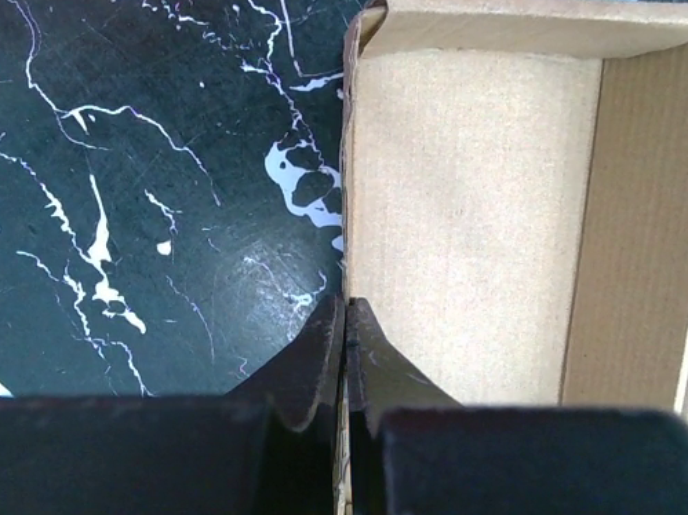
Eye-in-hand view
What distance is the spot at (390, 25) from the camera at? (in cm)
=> 13.8 cm.
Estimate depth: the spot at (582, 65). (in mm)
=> 179 mm.
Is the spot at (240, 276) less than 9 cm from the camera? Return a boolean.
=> False
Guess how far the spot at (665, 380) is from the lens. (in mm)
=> 162 mm.
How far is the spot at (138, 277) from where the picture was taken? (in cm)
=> 21.3 cm.
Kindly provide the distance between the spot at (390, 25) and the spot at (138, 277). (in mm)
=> 138 mm.
